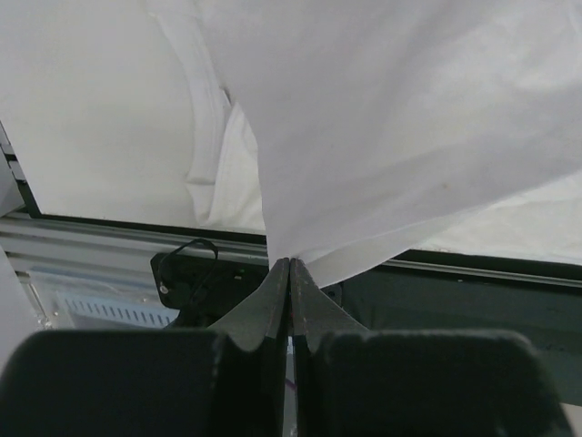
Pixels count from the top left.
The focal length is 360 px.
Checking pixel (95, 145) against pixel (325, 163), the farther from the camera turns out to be pixel (95, 145).
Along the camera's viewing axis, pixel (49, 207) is 0.389 m out.
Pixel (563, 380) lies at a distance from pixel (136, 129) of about 0.455 m.
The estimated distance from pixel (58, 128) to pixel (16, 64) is 0.060 m.
